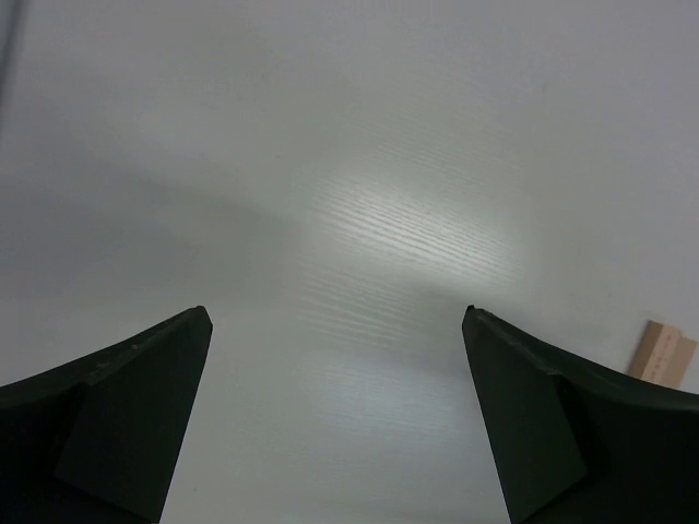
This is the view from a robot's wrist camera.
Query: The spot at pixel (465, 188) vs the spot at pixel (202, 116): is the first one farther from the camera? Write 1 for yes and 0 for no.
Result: 1
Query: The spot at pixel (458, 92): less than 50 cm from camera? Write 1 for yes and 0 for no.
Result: 1
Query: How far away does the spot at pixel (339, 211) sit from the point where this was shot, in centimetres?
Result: Looks like 30.9 cm.
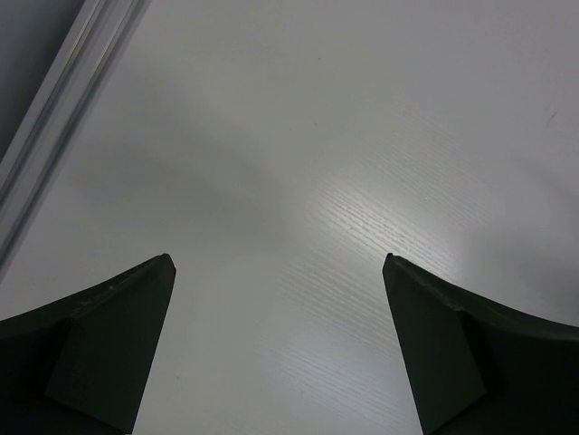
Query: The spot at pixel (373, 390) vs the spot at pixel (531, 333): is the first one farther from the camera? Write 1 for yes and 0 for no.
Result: 1
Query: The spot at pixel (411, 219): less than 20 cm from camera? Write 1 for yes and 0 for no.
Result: 0
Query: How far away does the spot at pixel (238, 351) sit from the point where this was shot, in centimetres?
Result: Looks like 32.2 cm.
